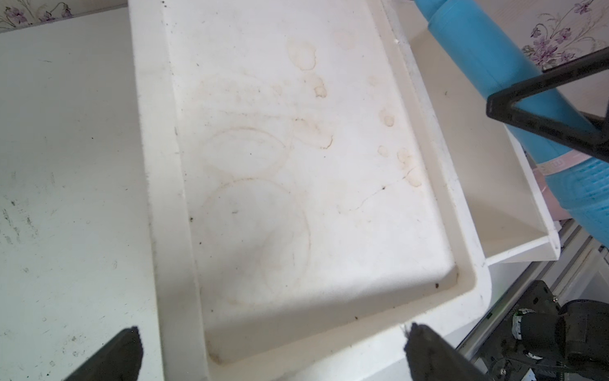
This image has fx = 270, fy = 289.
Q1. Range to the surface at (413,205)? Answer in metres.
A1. 0.194

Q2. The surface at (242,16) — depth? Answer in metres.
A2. 0.179

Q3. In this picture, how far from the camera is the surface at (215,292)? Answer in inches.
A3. 5.2

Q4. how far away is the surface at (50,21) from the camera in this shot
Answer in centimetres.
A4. 38.2

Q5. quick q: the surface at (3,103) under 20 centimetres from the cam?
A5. no

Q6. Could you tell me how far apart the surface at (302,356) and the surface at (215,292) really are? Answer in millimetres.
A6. 49

